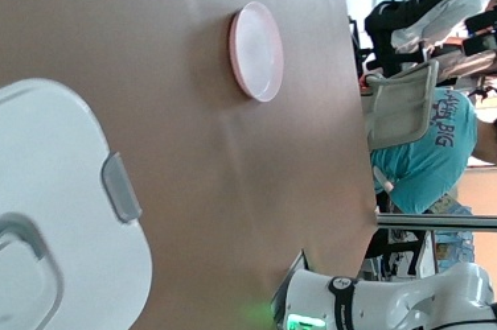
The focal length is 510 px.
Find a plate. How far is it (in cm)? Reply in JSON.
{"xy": [254, 32], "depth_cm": 97.4}
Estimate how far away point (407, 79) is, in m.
2.222
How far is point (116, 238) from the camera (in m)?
0.466
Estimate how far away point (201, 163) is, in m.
0.840
